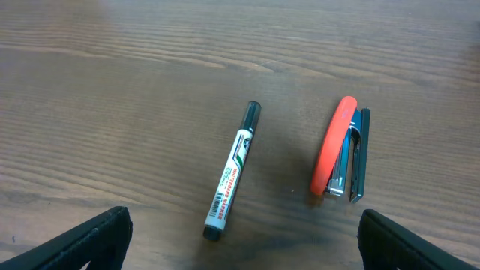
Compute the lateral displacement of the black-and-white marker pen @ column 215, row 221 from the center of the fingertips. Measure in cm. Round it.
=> Should be 2 cm left.
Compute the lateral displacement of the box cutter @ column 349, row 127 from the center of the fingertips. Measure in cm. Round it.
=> Should be 10 cm right.
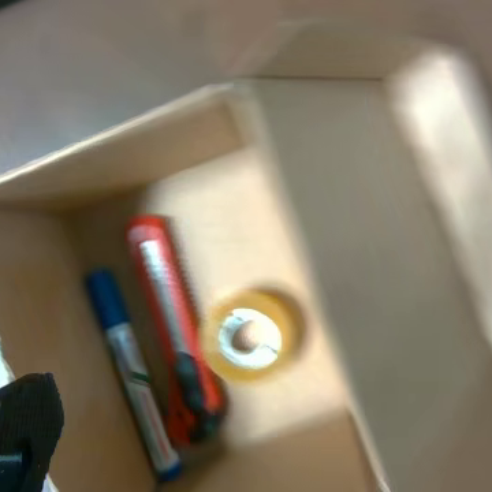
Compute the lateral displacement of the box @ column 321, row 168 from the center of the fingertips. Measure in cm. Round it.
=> Should be 2 cm right.
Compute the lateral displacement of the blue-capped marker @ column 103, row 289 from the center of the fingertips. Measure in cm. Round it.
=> Should be 11 cm left.
